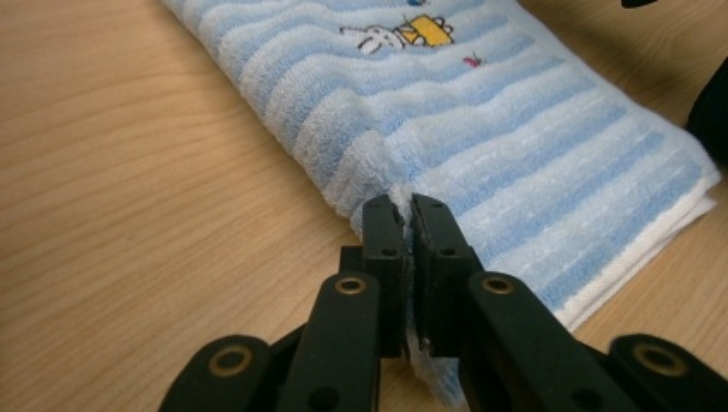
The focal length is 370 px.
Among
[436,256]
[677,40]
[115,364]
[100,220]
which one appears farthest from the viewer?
[677,40]

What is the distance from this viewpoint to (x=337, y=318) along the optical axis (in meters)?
0.061

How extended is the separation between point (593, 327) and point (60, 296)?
151mm

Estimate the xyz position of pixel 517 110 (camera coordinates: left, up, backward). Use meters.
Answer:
(-0.065, 0.041, -0.158)

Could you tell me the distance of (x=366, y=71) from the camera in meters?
0.147

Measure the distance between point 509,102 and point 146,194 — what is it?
0.483 feet

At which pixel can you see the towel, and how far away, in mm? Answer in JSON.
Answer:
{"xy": [515, 121], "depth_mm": 153}

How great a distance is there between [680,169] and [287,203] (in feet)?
0.502

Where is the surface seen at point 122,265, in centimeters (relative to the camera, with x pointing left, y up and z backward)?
(7.3, -1.8, -11.3)

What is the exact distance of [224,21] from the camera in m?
0.144

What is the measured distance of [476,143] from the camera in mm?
136

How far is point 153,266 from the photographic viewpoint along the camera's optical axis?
113 mm

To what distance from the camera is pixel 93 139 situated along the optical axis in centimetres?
13.7

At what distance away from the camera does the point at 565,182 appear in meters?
0.132

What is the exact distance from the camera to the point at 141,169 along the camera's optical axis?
13.2 cm

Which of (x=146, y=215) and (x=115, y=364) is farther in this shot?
(x=146, y=215)

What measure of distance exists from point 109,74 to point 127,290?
0.100 meters

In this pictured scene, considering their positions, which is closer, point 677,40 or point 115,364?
point 115,364
